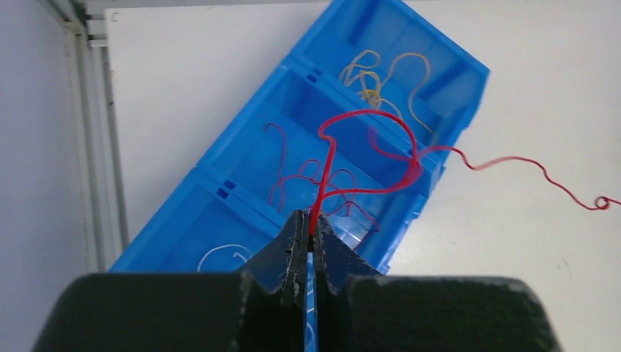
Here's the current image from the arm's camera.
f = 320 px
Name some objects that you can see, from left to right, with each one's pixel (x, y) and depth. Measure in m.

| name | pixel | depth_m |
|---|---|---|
| blue plastic bin | [202, 226] | 0.387 |
| blue plastic bin | [277, 127] | 0.426 |
| blue plastic bin | [452, 94] | 0.440 |

